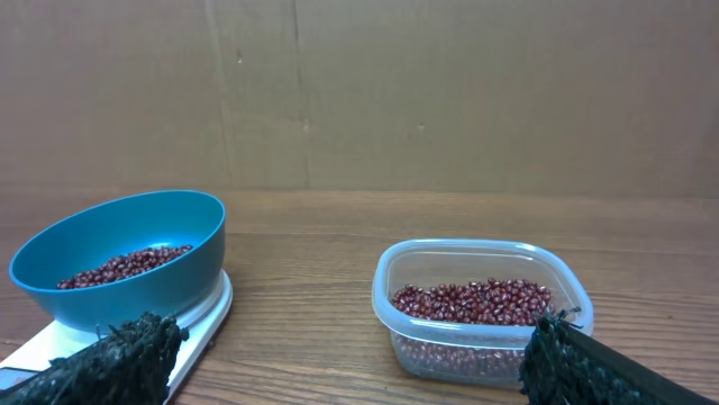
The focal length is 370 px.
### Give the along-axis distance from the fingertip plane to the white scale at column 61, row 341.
0.163 metres

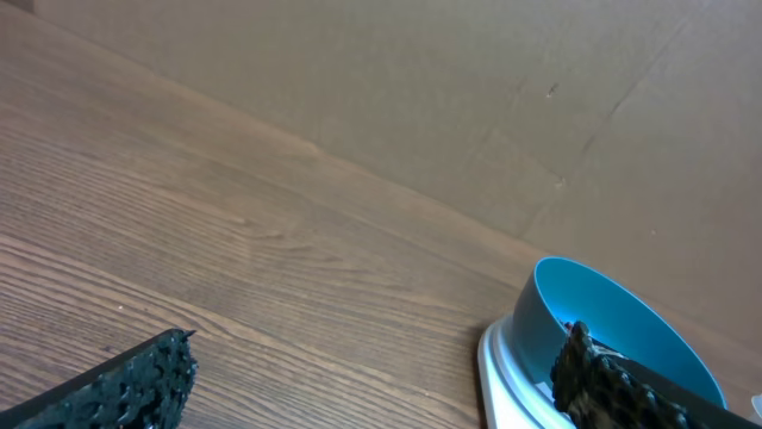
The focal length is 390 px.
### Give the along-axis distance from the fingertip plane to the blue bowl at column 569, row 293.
0.255 metres

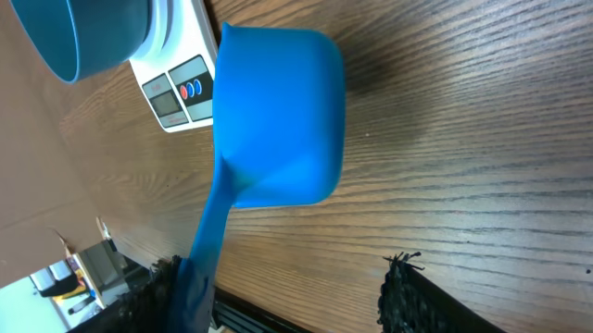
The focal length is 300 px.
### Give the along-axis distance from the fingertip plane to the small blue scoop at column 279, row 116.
0.041 metres

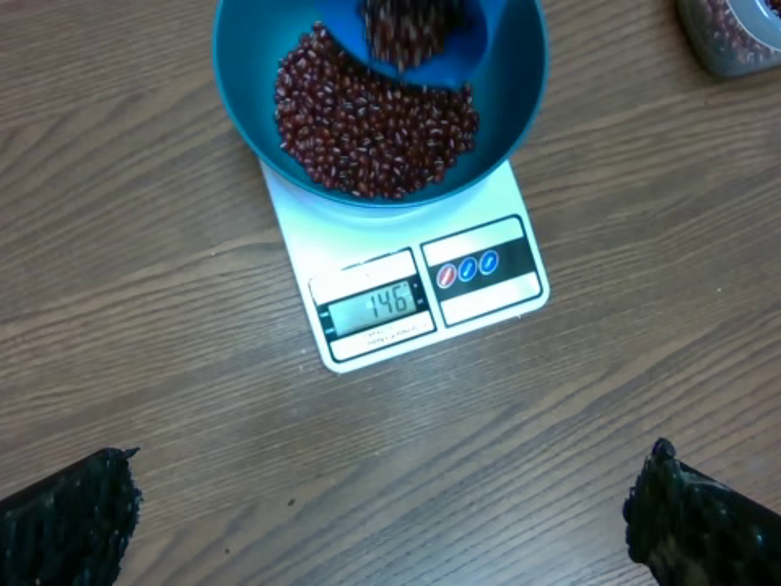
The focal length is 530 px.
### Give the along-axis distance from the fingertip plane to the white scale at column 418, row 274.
0.237 metres

